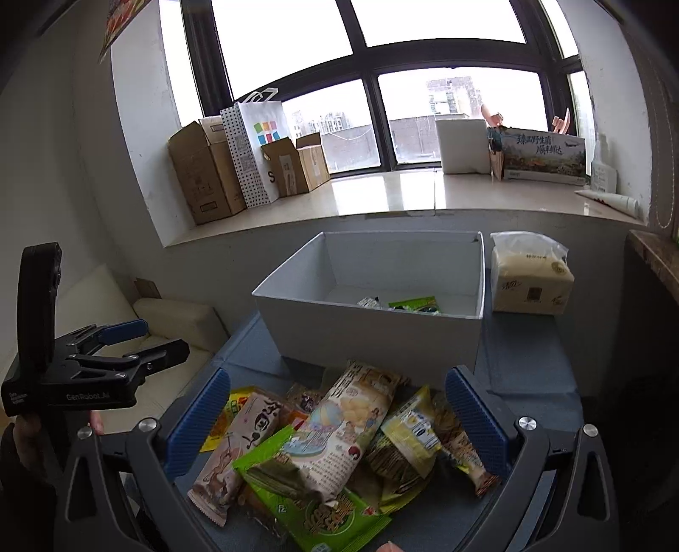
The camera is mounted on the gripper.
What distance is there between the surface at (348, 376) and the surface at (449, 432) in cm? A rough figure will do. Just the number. 13
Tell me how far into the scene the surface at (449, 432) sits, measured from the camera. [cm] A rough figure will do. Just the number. 23
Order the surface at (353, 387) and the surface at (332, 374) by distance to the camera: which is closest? surface at (353, 387)
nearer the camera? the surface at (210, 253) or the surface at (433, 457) surface at (433, 457)
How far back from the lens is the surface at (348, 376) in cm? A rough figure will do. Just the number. 26
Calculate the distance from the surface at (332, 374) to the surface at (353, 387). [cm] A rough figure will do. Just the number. 8
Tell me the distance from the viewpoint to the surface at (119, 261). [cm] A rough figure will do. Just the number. 102
